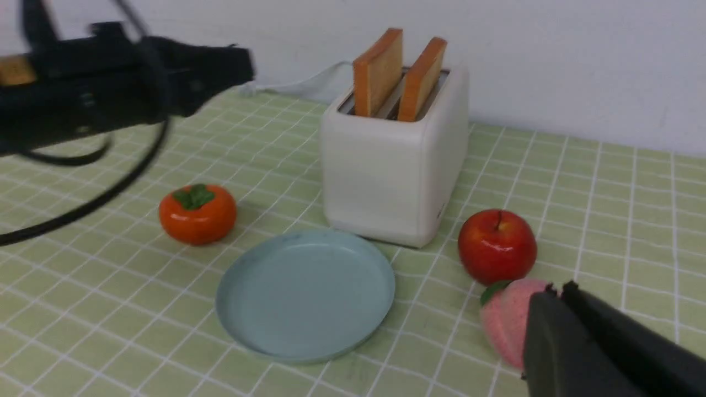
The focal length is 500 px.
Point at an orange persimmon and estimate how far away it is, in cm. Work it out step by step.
Location: (197, 213)
Edges: (160, 221), (236, 208)
Span in pixels = √((236 - 160)² + (221 - 208)²) = 77 px
True span ≈ 9.0 cm
Distance = focal length · true span / span in pixels = 500 · 9.0 / 77 = 58.4 cm
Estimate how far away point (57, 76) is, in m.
0.311
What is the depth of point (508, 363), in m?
0.467
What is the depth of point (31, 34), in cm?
31.2
